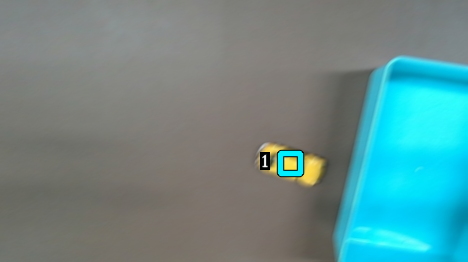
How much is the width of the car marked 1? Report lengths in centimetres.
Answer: About 4.5 centimeters
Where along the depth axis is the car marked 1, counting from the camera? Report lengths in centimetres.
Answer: About 49.2 centimeters
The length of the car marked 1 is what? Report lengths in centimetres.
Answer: About 10.7 centimeters
